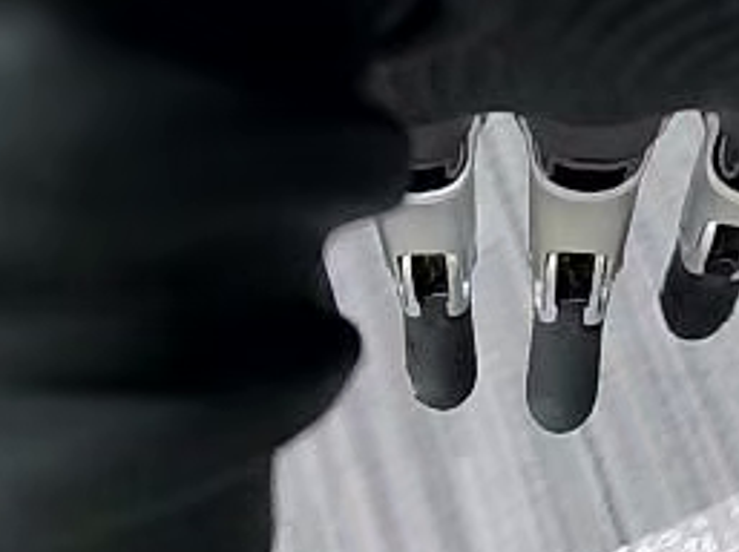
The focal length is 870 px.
Prompt: Which is nearer to the camera, would you say: pixel (38, 516) or pixel (438, 487)? Use a full sentence.
Response: Between pixel (38, 516) and pixel (438, 487), the lens is nearest to pixel (38, 516).

Prompt: Estimate the distance from the camera to pixel (418, 280). Measure in mm. Use a full sentence.
Response: Relative to the camera, pixel (418, 280) sits at a depth of 145 mm.

Prompt: Give the range difference of pixel (516, 530) relative to pixel (737, 33). Measure in mm. Use a full sentence.
Response: Relative to pixel (737, 33), pixel (516, 530) is further back by 611 mm.

Prompt: Who is nearer to the camera, pixel (677, 438) or pixel (567, 76)? Use a full sentence.
Response: When pixel (677, 438) and pixel (567, 76) are compared by distance to the camera, the closer is pixel (567, 76).

Prompt: Please give distance of pixel (737, 33) from pixel (38, 516). Measure in mm. Use a full sentence.
Response: The straight-line distance between pixel (737, 33) and pixel (38, 516) is 66 mm.

Prompt: If I drew a straight line from pixel (516, 530) to pixel (438, 487), how long would it be? Measure in mm. Use a full sentence.
Response: Going straight from pixel (516, 530) to pixel (438, 487) covers 94 mm.

